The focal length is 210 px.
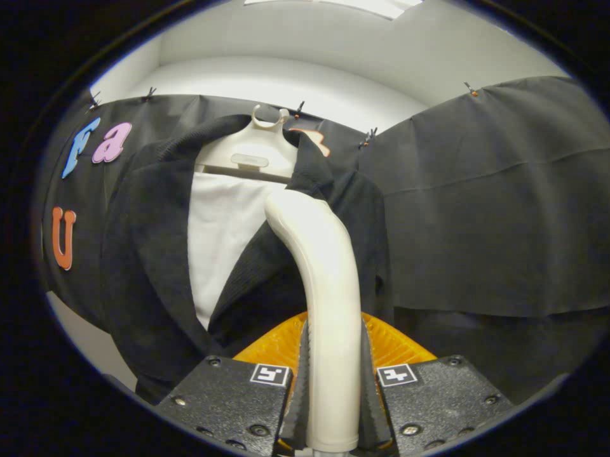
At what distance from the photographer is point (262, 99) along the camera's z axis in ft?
2.43

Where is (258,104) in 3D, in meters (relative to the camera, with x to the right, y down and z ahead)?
(-0.237, -0.627, 0.731)

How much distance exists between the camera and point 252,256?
0.615ft

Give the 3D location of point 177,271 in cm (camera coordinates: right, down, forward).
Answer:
(-13.2, 4.8, 17.3)

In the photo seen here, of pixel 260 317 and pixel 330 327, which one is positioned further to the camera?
pixel 260 317

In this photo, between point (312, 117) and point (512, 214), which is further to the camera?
point (312, 117)

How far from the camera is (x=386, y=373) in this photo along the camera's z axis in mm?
54

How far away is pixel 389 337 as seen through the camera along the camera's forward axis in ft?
0.30

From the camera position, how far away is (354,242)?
24.6cm

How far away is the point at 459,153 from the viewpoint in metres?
0.39

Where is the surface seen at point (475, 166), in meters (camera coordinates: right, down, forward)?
(0.397, -0.178, 0.339)

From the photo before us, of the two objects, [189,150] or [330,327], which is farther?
[189,150]

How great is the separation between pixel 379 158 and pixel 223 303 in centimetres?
79.2

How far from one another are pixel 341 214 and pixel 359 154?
2.583 feet

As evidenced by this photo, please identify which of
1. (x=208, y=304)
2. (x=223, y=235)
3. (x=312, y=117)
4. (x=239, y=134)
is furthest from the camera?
(x=312, y=117)

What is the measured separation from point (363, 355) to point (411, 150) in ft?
2.29

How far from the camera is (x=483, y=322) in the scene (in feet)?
0.81

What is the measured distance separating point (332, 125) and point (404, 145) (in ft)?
1.29

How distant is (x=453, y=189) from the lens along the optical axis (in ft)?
1.31

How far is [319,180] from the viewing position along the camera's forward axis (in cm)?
24.6

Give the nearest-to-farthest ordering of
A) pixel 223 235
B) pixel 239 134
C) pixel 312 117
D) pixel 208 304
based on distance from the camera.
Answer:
pixel 208 304 < pixel 223 235 < pixel 239 134 < pixel 312 117

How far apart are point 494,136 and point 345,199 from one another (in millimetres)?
445

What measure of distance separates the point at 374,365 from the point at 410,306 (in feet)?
1.55
